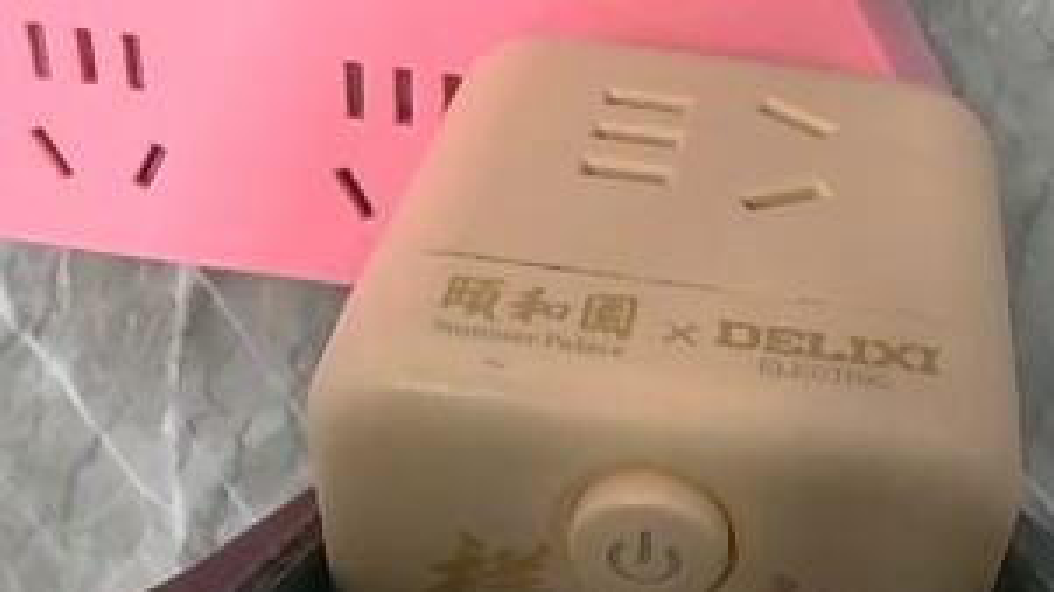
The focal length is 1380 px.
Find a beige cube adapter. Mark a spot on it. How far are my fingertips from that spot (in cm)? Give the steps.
Where the fingertips would meet: pixel (669, 508), depth: about 14.9 cm
Beige cube adapter: pixel (663, 404), depth: about 10.2 cm
Forward = object depth - fingertip depth = 10.2 - 14.9 = -4.7 cm
Right of the fingertips: about 0.1 cm
Down from the fingertips: about -1.3 cm
Distance = sqrt(forward^2 + right^2 + down^2) = sqrt((-4.7)^2 + 0.1^2 + (-1.3)^2) = 4.9 cm
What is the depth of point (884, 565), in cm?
10.8
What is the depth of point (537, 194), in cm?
11.9
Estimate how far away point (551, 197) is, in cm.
11.9
